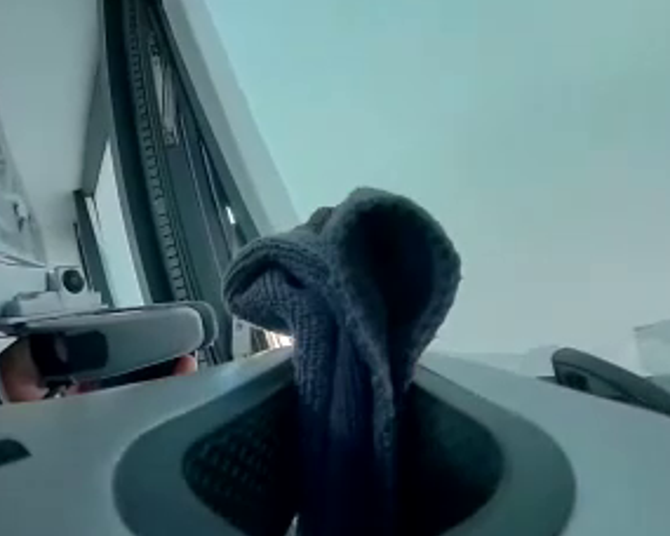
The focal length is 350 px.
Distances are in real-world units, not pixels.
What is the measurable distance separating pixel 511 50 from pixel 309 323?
0.275 metres

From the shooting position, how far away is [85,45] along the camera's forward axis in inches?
26.61

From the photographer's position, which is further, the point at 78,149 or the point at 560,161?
the point at 78,149

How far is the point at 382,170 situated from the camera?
0.377 m

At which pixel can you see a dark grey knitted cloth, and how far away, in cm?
[346, 290], 8.2 cm

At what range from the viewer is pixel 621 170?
0.716 ft

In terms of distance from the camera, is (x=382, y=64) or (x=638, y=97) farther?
(x=382, y=64)

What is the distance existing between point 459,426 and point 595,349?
32.0cm

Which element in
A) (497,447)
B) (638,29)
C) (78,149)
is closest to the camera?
(497,447)

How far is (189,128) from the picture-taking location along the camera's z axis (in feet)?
1.746

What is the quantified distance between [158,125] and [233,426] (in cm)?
53.3

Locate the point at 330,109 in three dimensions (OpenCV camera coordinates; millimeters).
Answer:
(-7, -185, 388)

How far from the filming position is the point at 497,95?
0.256 metres

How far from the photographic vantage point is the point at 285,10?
1.179 ft

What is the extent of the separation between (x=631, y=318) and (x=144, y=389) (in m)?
0.356

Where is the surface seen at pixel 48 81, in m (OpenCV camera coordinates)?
(-0.813, -0.464, 0.752)

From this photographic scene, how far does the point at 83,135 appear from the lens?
1.155m

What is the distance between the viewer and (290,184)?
0.498 metres
